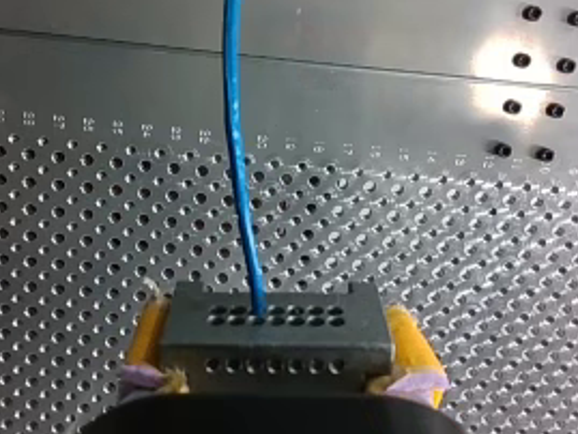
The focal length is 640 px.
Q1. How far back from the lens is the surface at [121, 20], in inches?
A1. 16.6 inches

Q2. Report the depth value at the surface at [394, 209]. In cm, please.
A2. 46.7 centimeters

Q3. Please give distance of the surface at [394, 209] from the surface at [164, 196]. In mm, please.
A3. 165 millimeters

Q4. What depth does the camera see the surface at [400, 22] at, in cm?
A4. 43.0 centimeters

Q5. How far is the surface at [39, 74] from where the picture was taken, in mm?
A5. 430 millimeters

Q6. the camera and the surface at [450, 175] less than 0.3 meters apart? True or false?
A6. false

